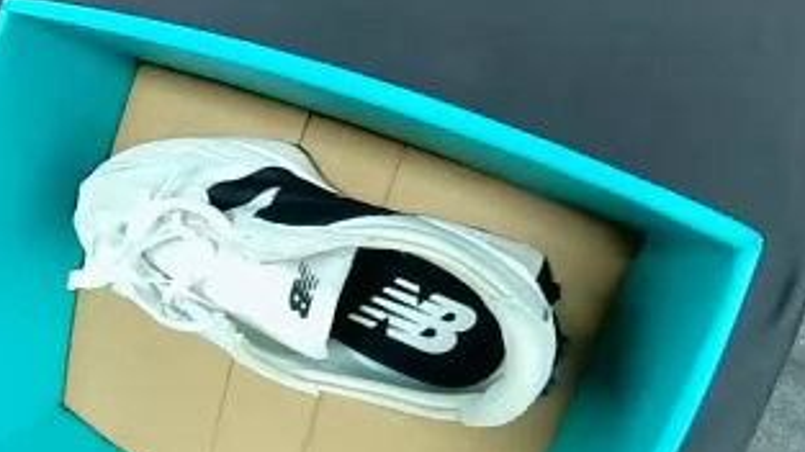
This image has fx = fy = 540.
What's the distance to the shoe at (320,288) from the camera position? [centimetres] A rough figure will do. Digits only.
22
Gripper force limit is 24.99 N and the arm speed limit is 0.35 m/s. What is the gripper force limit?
The gripper force limit is 24.99 N.
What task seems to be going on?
It looks like packing or unpacking footwear in a box.
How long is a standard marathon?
A standard marathon is about 42.2 kilometres long.
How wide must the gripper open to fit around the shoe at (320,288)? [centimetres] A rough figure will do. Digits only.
9
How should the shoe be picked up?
Grip the heel collar gently, avoiding the laces.
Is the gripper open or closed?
The gripper can't be seen in this photo, so its state can't be told.
